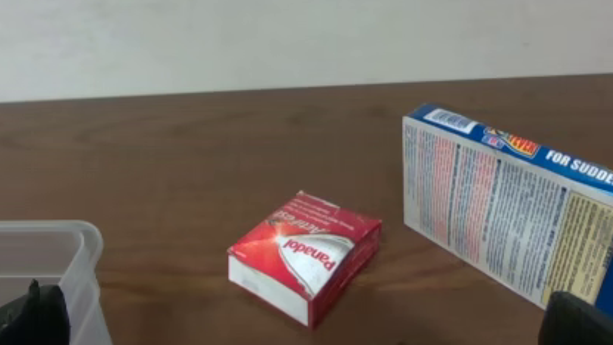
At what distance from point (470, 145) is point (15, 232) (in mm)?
256

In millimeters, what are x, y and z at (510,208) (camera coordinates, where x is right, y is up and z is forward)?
(122, -21, 286)

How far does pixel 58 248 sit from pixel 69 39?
416mm

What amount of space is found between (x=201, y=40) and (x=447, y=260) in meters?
0.396

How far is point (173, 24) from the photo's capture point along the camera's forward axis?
566mm

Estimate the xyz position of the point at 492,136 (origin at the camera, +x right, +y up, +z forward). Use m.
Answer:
(0.110, 0.022, 0.282)

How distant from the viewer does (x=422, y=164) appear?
326mm

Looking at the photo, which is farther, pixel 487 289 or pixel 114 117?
pixel 114 117

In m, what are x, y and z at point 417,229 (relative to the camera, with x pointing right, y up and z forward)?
(0.085, -0.043, 0.368)

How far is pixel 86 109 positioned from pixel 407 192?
425 millimetres

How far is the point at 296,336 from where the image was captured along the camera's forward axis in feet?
0.966

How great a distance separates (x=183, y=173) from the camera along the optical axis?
453mm

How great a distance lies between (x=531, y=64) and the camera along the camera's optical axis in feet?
2.007

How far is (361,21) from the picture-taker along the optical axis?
57.3cm

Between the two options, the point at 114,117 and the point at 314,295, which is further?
the point at 114,117

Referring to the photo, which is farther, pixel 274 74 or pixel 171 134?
pixel 274 74

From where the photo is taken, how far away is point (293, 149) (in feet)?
1.584

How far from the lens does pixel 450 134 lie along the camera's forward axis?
0.297m

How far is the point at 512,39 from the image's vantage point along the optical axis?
59.2 centimetres

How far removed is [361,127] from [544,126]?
0.194 m

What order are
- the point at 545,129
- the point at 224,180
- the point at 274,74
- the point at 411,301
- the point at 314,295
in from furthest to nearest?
the point at 274,74 → the point at 545,129 → the point at 224,180 → the point at 411,301 → the point at 314,295

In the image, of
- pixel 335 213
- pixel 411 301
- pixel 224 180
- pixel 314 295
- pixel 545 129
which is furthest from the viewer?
pixel 545 129

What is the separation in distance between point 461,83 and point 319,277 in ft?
1.355
